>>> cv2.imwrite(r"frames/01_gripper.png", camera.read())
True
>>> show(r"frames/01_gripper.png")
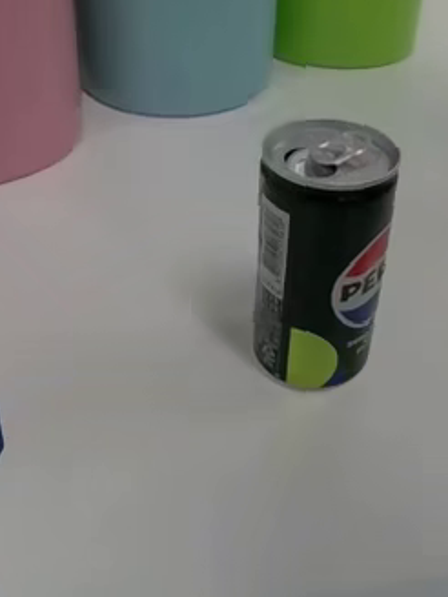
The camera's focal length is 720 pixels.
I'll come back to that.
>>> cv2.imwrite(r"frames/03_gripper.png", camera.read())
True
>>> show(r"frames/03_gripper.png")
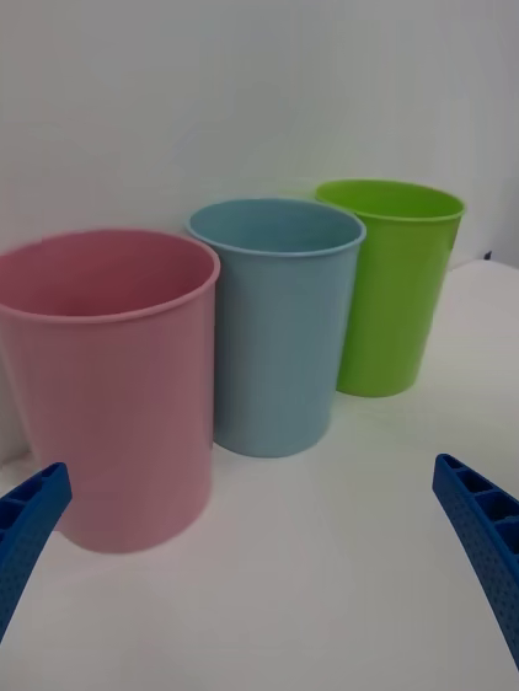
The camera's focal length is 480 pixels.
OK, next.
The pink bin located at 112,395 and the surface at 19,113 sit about 0.223 meters from each other.
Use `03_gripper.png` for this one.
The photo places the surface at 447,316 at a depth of 0.773 meters.
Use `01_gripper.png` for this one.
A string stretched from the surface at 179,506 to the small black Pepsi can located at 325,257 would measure 0.103 meters.
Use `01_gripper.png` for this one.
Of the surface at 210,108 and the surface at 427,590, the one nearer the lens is the surface at 427,590.
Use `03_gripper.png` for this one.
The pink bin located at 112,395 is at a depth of 0.314 meters.
